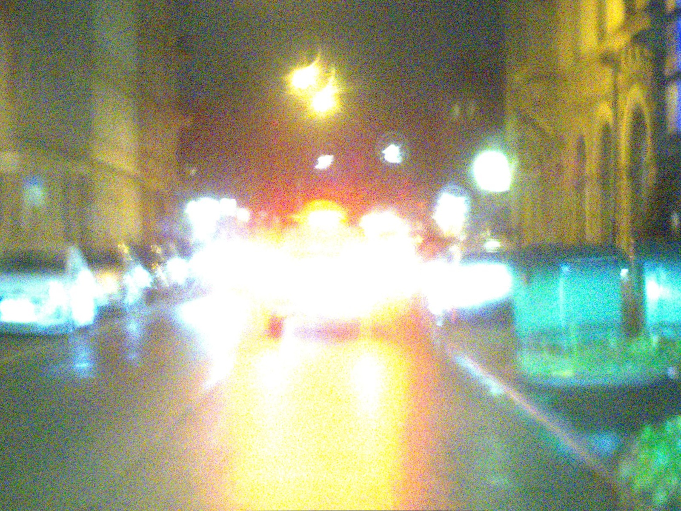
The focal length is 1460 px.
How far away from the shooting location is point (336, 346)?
23.5m

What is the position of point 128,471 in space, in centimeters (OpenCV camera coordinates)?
(-139, 141, 961)

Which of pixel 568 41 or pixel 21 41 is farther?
pixel 21 41

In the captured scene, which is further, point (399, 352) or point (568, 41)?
point (568, 41)

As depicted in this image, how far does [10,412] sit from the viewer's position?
44.0 ft

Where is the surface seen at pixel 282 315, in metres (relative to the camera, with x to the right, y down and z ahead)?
(-0.93, 0.96, 23.50)

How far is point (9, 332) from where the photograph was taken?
24.2 m

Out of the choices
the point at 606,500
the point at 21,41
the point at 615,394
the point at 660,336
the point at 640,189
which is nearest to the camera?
the point at 606,500

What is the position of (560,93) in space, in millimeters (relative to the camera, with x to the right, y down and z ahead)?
(5421, -3983, 35908)

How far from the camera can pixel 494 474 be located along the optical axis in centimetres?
954

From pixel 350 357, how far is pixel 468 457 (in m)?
9.14

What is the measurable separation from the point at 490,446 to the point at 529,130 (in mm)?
28221

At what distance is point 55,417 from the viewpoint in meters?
12.4

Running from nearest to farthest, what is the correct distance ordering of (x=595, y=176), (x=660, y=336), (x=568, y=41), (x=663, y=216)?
(x=660, y=336), (x=663, y=216), (x=595, y=176), (x=568, y=41)

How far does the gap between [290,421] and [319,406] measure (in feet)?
3.55

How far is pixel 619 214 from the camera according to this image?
3170 centimetres

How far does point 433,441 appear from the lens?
37.4 feet

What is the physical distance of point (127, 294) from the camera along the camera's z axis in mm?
31236

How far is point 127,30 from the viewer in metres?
61.2

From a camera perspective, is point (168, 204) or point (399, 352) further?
point (168, 204)

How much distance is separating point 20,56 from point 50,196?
155 inches

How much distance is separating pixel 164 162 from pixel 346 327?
50385mm

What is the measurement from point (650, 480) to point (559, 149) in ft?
99.5
